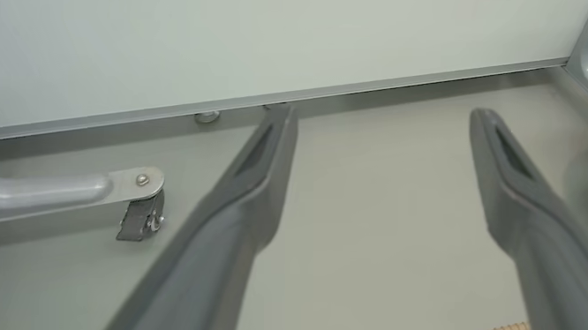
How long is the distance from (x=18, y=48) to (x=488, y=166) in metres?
0.574

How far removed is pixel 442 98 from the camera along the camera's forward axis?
0.748 metres

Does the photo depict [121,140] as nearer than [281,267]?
No

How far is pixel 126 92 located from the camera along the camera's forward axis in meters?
0.593

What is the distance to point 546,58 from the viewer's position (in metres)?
0.695

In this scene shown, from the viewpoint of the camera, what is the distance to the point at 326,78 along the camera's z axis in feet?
2.097

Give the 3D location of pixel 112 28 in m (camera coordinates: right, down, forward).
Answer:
(-0.209, -0.159, 0.520)

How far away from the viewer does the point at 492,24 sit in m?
0.613

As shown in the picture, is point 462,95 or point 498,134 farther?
point 462,95

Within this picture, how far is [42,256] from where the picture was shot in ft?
1.899

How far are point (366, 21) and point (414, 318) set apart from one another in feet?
1.253

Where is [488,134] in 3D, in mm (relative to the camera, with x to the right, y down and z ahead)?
(42, -6, 88)

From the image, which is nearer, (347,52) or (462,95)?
(347,52)

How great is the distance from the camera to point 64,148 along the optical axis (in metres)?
0.686

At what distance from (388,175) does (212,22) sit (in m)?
0.327

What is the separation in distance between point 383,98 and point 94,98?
443mm

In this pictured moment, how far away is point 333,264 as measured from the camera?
55.7 cm

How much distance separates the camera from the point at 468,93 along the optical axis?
754 millimetres

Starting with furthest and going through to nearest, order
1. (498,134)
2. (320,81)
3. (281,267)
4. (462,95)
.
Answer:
1. (462,95)
2. (320,81)
3. (281,267)
4. (498,134)

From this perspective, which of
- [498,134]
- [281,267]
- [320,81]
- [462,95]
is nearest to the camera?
[498,134]

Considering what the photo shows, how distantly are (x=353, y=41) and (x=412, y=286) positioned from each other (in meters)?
0.334

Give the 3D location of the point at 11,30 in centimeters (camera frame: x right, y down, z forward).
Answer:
(-30.8, -14.8, 50.0)

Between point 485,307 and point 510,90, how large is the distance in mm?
439
